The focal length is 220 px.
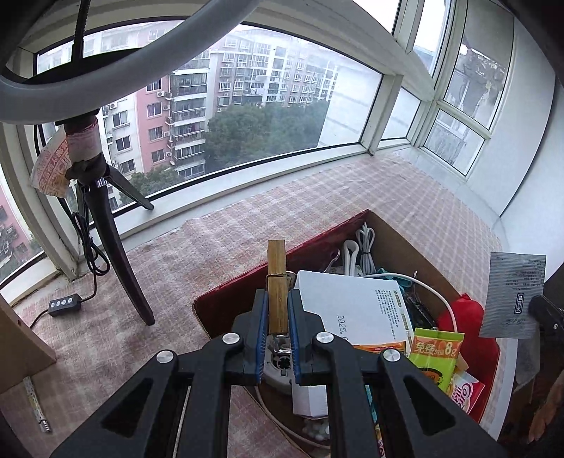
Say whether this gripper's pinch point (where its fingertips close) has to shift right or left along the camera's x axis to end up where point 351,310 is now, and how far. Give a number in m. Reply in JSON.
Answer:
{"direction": "right", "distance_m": 0.061}

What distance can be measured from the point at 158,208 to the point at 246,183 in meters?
0.17

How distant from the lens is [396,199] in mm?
505

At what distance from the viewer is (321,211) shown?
40.4 cm

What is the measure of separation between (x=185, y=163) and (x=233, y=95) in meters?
0.14

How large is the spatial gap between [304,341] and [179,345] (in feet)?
0.62

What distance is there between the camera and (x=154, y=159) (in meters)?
0.29

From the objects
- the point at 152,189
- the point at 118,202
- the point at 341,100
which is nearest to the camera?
the point at 118,202

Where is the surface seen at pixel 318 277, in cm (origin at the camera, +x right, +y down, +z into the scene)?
(3.4, 3.3, 18.2)

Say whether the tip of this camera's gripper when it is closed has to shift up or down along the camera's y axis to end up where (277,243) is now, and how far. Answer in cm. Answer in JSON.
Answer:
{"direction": "up", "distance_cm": 3.2}

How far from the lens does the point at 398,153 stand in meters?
0.83

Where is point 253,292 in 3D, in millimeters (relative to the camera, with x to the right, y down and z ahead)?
(-23, 47, 189)

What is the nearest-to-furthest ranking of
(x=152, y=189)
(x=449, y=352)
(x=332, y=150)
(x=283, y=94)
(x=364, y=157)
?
(x=449, y=352), (x=152, y=189), (x=283, y=94), (x=332, y=150), (x=364, y=157)

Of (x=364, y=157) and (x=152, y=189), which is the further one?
(x=364, y=157)

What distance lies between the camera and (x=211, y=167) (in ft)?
1.24

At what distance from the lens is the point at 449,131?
0.90m

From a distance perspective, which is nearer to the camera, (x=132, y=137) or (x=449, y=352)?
(x=449, y=352)

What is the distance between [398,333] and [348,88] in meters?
0.59

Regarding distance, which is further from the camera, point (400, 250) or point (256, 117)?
point (256, 117)

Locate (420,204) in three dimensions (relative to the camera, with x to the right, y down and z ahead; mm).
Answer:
(412, -100, 525)

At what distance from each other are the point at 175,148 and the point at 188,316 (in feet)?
0.84

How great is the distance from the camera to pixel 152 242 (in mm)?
282

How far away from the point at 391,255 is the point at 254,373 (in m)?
0.27

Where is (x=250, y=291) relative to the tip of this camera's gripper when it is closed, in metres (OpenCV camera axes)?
(-0.025, 0.011, 0.056)

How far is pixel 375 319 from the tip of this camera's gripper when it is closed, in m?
0.10

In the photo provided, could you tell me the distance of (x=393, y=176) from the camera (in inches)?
24.20

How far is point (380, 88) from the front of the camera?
53.3 cm
